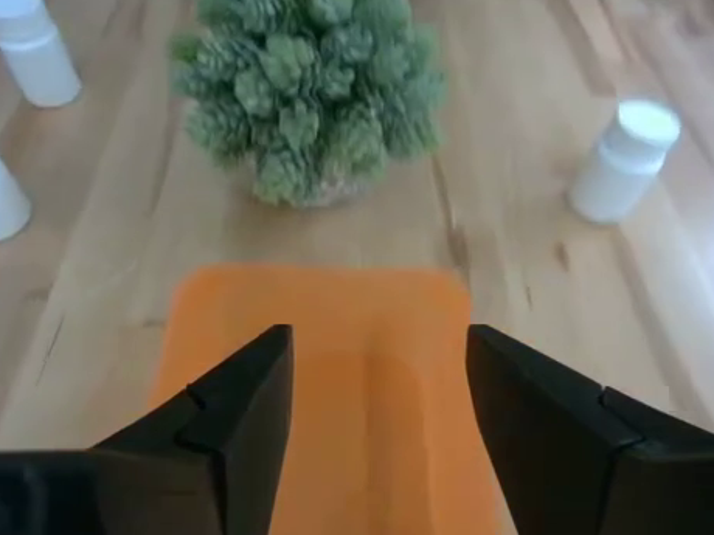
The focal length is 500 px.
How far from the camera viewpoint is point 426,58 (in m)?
0.26

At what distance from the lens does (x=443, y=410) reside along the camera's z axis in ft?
0.86

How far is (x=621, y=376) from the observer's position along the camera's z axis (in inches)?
11.02

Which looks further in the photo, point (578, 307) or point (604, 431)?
point (578, 307)

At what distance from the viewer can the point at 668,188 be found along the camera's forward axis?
36.7cm

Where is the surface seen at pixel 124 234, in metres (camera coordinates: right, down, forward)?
(-0.144, -0.020, 0.309)

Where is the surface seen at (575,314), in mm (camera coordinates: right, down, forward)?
(128, 27, 301)

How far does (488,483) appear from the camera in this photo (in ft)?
0.80

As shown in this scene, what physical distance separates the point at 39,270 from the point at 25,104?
16.1cm

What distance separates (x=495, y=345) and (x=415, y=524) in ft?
0.56

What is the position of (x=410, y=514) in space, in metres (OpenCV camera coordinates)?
(0.024, 0.113, 0.232)

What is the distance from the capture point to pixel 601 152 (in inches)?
12.37

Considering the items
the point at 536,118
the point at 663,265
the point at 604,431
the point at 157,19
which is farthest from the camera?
the point at 157,19

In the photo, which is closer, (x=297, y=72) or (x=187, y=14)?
(x=297, y=72)

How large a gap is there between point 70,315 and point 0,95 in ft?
0.72

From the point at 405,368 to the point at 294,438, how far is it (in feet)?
0.23

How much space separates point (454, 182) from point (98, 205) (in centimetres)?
23.8

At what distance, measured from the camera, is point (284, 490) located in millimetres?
234

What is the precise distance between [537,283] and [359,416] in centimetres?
13.9

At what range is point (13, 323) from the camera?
0.27 metres

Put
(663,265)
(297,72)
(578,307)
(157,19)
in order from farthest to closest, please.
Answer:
(157,19) → (663,265) → (578,307) → (297,72)

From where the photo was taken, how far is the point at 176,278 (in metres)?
0.29

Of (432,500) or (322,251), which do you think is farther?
(322,251)
